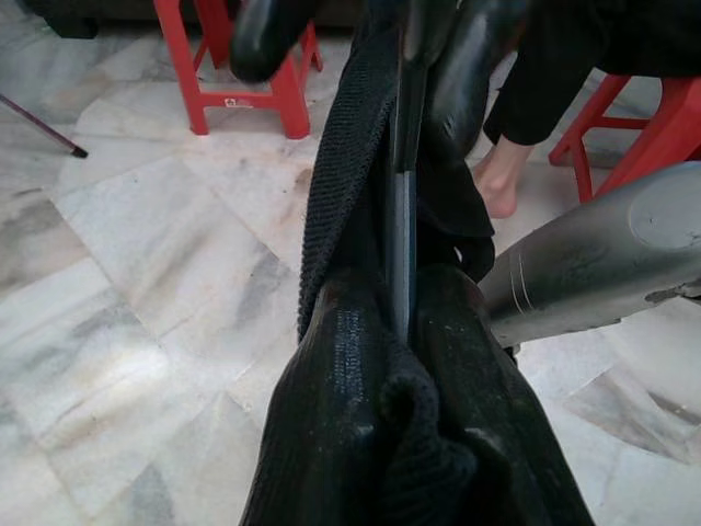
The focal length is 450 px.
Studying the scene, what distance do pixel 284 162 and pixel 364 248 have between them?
113.2cm

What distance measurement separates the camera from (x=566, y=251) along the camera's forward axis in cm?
33.1

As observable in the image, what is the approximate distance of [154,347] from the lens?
3.038ft

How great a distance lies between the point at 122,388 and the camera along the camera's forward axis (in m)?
0.885

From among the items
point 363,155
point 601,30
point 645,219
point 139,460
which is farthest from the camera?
point 139,460

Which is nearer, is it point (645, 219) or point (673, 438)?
point (645, 219)

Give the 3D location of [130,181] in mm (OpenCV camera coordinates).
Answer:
(-599, -203, 1160)

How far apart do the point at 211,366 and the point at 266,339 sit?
0.401 ft

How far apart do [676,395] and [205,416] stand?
0.929 meters

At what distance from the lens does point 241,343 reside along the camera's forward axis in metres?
0.928

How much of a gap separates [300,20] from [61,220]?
122.6cm

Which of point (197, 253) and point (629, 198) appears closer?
point (629, 198)

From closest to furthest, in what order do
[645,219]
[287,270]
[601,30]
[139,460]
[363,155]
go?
[363,155], [645,219], [601,30], [139,460], [287,270]

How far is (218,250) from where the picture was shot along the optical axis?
104.4cm

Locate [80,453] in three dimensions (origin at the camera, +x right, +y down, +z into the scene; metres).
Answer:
(-0.525, 0.368, 0.828)

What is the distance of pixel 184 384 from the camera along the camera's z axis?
886 mm

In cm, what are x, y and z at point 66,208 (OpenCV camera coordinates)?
(-74.3, -12.6, 111.8)

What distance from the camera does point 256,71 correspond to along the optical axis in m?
0.104

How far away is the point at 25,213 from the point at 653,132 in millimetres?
1412

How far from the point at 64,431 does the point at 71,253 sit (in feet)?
1.363

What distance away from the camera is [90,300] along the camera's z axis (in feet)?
3.233

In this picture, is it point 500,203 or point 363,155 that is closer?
point 363,155

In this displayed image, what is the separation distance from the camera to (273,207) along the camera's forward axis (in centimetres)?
110.5
